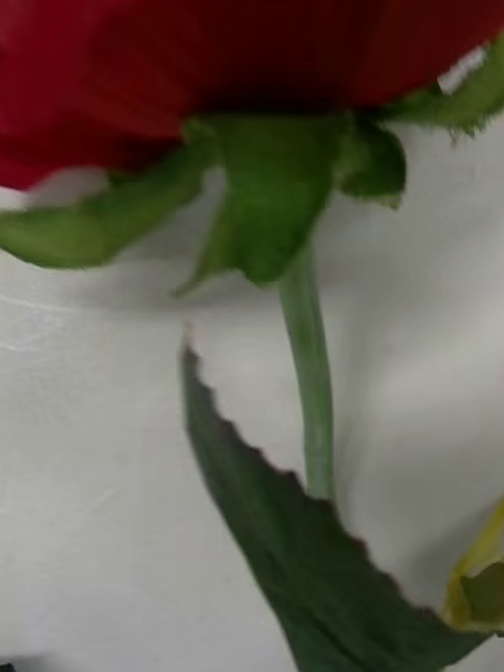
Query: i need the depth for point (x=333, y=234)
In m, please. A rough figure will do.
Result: Somewhere near 0.11 m.
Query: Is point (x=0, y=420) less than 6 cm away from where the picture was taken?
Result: no
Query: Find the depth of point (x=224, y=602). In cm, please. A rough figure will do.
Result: Point (x=224, y=602) sits about 11 cm away.
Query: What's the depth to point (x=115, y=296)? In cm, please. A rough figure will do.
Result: Roughly 10 cm from the viewpoint.
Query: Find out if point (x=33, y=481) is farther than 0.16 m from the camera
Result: no
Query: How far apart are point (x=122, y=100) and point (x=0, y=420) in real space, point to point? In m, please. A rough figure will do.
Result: They're about 0.06 m apart.
